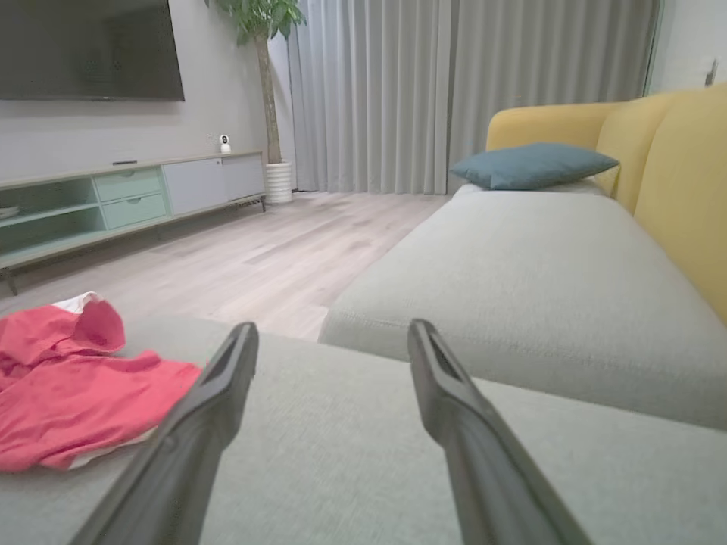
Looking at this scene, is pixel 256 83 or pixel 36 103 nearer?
pixel 36 103

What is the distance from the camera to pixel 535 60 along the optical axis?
3.16 metres

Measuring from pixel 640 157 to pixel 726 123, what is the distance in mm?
642

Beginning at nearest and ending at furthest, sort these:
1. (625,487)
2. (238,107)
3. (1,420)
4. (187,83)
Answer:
(625,487) < (1,420) < (187,83) < (238,107)

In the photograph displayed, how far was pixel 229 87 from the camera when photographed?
3146 mm

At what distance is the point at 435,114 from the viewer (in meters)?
3.54

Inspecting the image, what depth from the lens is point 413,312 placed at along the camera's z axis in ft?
1.81

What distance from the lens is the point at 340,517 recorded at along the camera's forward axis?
0.675 ft

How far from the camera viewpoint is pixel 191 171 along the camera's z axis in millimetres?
2466

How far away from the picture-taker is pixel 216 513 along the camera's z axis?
0.678 ft

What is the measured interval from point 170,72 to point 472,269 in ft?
9.00

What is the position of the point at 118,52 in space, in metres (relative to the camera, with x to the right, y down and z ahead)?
(-1.452, -1.313, 2.145)

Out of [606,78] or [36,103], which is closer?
[36,103]

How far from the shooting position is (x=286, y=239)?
90.87 inches

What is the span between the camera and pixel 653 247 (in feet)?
2.65

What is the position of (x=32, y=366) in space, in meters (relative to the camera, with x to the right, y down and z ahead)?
(-0.318, 0.090, 0.319)

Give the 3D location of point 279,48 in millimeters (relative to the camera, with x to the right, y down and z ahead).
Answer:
(-824, -2188, 3730)

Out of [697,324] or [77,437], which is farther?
[697,324]

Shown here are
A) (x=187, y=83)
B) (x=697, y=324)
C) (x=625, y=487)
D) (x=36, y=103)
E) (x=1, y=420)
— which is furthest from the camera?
(x=187, y=83)

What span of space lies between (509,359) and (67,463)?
0.46 meters

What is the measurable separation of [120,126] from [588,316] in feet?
9.04

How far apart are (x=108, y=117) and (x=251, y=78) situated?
1504 millimetres

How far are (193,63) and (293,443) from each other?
10.773ft
